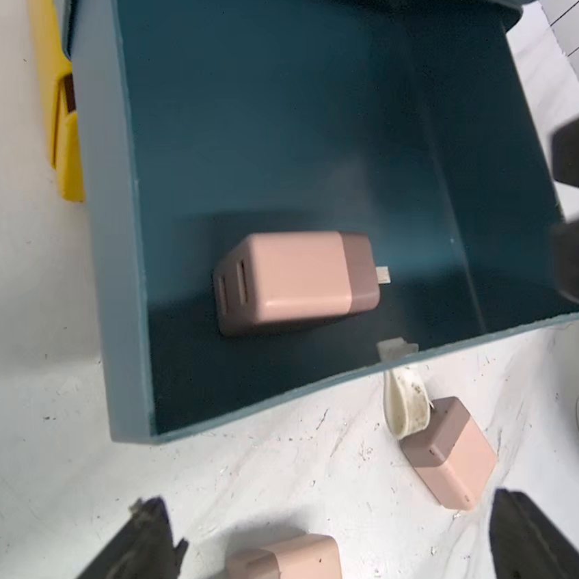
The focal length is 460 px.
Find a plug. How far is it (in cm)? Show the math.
Location: (290, 279)
Opposite edges: (294, 232), (306, 323)
Apparent span = √((306 − 294)² + (323 − 232)²) = 92 px
Physical span ≈ 2.6 cm
Distance = focal length × physical span ÷ apparent span = 460 × 2.6 ÷ 92 = 13.0 cm
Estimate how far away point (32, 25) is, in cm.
22.8
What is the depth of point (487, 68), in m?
0.21
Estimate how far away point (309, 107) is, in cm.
19.3
